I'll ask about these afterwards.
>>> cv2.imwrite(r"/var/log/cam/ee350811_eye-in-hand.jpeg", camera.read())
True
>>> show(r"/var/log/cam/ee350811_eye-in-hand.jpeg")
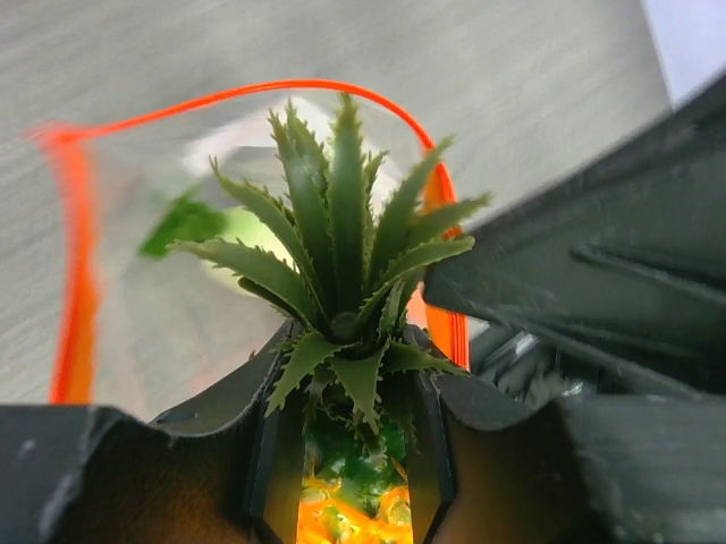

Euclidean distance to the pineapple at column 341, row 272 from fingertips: 1.7 in
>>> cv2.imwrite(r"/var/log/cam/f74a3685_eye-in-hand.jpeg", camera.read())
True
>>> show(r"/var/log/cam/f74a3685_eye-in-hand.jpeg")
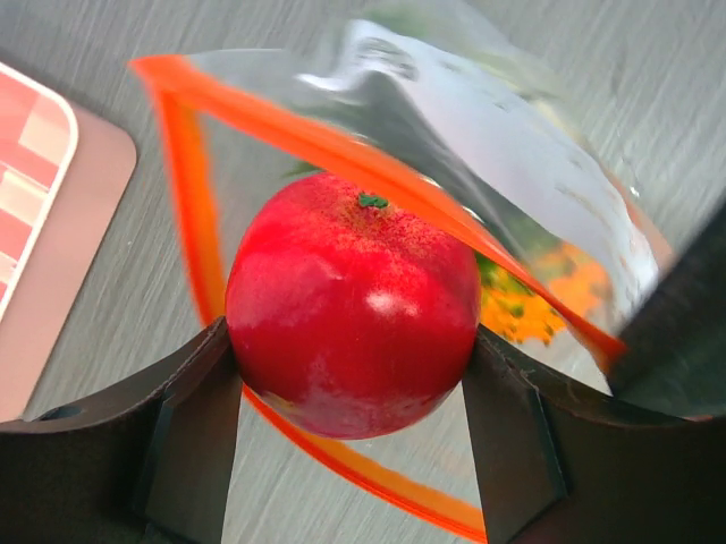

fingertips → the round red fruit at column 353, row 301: 1.8 in
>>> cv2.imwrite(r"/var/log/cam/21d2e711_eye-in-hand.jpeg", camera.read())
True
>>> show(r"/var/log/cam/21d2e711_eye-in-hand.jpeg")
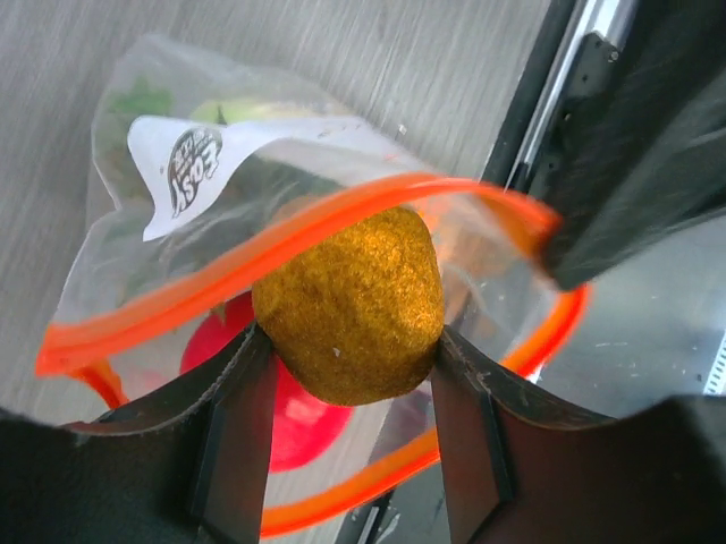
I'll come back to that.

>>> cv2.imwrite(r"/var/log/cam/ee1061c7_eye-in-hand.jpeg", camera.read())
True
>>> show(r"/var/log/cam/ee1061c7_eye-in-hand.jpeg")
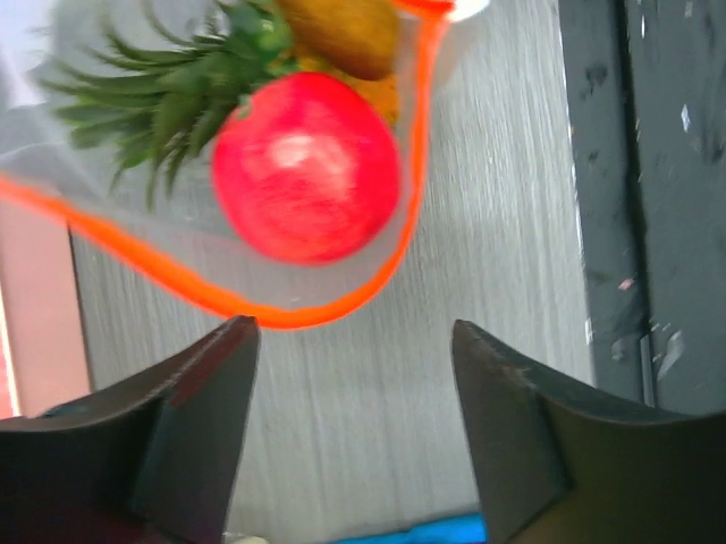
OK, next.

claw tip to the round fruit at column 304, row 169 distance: 2.3 in
